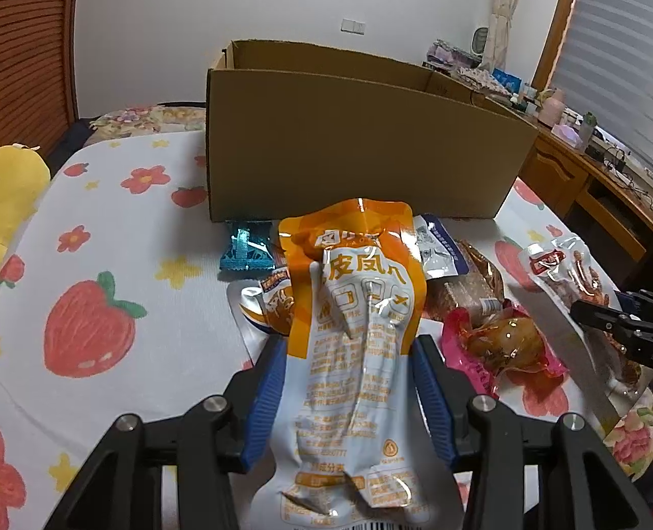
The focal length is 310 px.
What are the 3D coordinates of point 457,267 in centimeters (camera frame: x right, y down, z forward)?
(9.2, 0.2, 20.8)

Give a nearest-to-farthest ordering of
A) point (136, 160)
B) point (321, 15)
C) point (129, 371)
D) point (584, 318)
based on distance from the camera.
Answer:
point (129, 371) → point (584, 318) → point (136, 160) → point (321, 15)

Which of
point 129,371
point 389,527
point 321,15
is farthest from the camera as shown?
point 321,15

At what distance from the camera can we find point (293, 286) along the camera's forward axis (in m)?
0.13

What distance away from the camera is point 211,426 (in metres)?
0.07

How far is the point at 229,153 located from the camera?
201mm

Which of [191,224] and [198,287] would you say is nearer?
[198,287]

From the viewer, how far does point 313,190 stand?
24.3cm

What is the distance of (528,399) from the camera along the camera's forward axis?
0.17 m

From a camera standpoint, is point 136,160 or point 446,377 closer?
point 446,377

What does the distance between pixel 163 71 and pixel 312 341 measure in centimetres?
216.0

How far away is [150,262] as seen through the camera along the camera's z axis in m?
0.20

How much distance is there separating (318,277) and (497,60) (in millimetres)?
2298

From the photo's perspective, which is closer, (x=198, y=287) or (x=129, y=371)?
(x=129, y=371)

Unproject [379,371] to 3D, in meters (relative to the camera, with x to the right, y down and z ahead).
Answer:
(0.017, 0.035, 0.098)

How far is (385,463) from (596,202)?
4.714 ft

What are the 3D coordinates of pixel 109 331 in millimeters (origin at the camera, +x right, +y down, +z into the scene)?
(-134, 41, 155)

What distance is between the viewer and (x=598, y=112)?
3.587ft

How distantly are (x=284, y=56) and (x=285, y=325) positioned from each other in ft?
1.15

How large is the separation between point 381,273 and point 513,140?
0.23m

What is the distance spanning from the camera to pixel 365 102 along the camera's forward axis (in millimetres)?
193

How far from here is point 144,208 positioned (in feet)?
0.79

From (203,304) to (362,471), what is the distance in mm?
143
